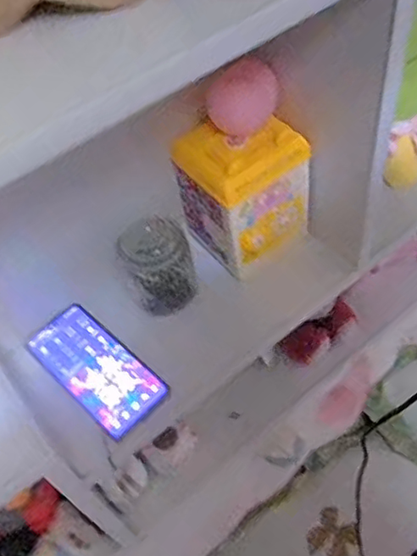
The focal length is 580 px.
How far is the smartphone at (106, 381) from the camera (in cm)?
62.6
